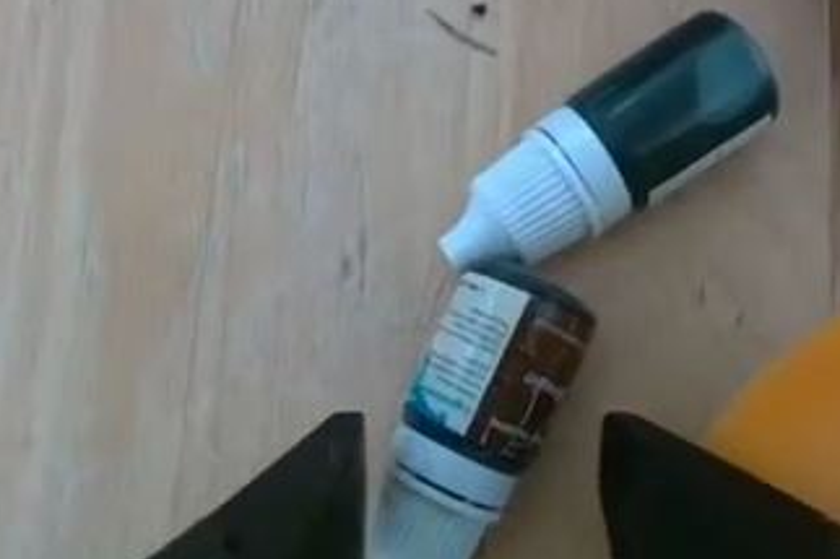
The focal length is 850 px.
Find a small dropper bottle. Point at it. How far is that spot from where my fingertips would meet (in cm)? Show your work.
Where the fingertips would meet: at (480, 442), depth ≈ 11.0 cm
Small dropper bottle: at (682, 102), depth ≈ 11.5 cm
Ahead = object depth − fingertip depth = 11.5 − 11.0 = 0.5 cm
Right of the fingertips ≈ 2.8 cm
Down from the fingertips ≈ -4.5 cm
Distance = √(ahead² + right² + down²) = √(0.5² + 2.8² + (-4.5)²) = 5.3 cm
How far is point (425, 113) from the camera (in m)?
0.135
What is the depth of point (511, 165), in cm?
11.7
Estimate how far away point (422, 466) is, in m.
0.115
